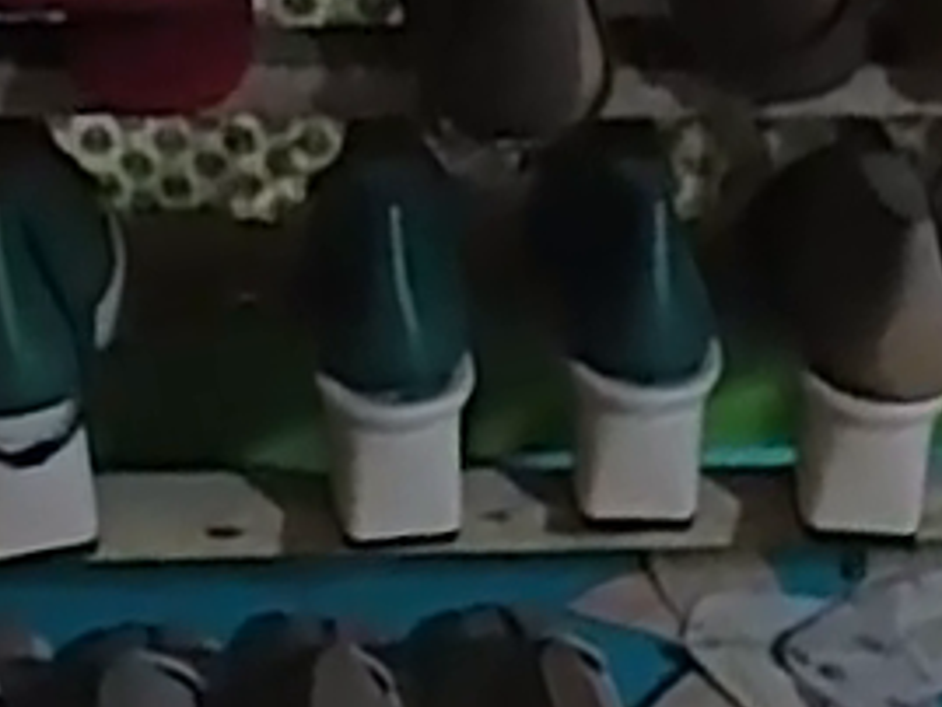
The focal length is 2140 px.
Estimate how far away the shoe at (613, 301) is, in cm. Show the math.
Opposite edges: (594, 129), (670, 524)
Physical size across the line of sight ≈ 15.1 cm
Size in pixels = √((670 - 594)² + (524 - 129)²) = 402 px
Depth = focal length · physical size / size in pixels = 2140 · 15.1 / 402 = 80.4 cm
